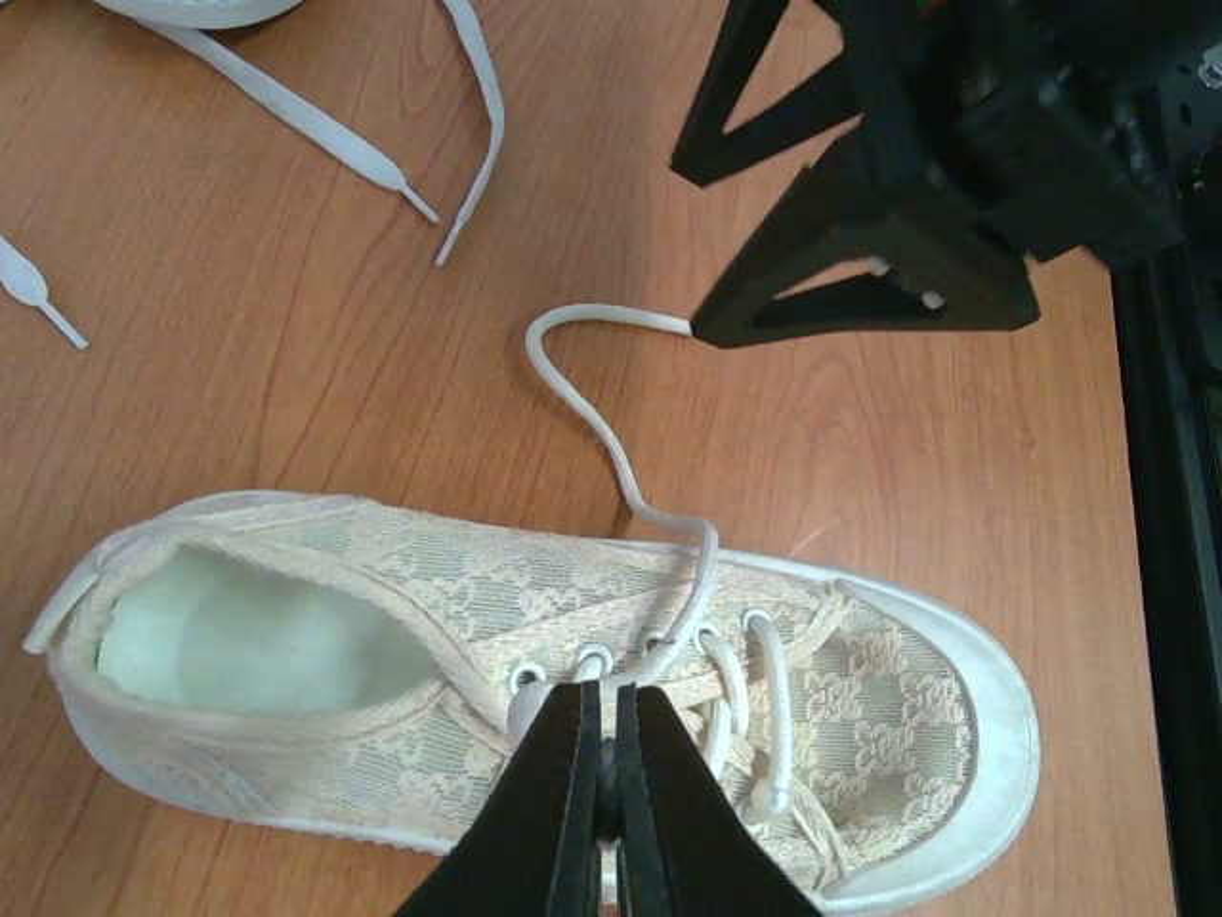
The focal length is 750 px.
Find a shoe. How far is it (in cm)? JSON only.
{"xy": [281, 660], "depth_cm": 17.2}
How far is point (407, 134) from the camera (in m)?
0.280
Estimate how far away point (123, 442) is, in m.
0.220
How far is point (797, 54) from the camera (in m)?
0.347
